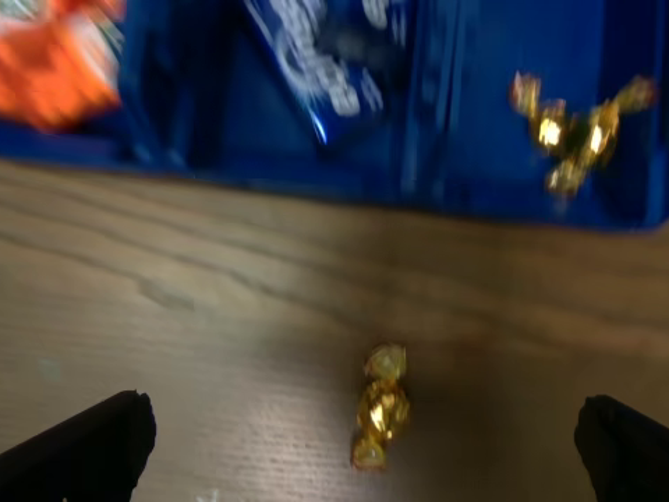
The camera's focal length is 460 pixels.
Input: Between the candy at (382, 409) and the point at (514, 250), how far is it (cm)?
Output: 9.9 cm
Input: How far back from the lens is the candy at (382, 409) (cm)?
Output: 19.7 cm
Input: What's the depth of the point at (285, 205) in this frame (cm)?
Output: 22.0 cm
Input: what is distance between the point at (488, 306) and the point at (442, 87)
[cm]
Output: 10.5 cm
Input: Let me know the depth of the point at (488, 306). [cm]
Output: 21.6 cm
